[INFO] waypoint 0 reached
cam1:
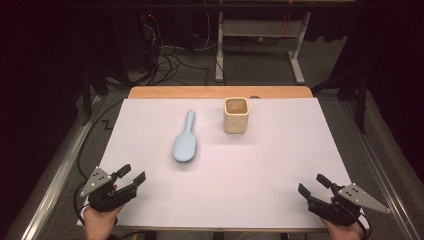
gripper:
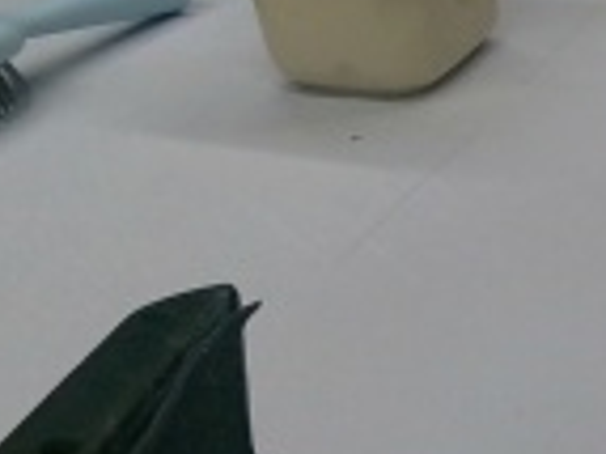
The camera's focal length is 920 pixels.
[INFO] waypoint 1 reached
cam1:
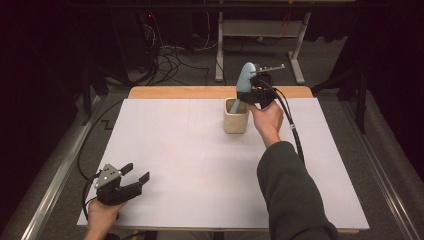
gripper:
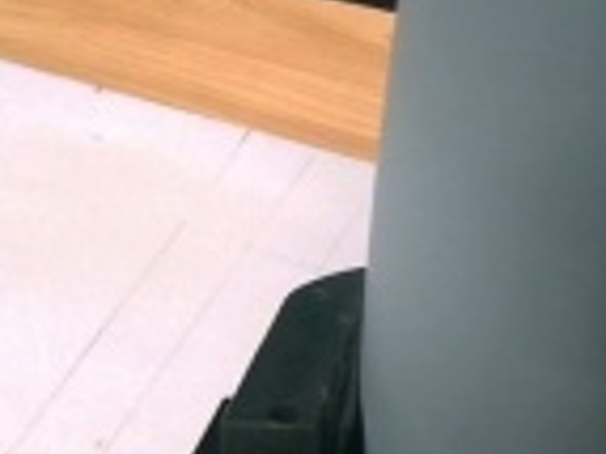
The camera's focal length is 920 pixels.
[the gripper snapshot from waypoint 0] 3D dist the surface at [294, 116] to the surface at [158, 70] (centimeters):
10
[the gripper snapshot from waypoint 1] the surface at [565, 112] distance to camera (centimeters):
5
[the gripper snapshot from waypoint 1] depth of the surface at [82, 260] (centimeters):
36
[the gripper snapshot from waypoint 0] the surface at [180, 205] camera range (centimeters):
33
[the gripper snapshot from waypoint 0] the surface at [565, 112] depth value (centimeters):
33
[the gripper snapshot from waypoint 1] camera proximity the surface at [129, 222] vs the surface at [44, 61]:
surface at [129, 222]
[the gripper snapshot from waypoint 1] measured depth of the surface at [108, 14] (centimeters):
48
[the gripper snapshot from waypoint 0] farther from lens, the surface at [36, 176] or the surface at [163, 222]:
surface at [36, 176]
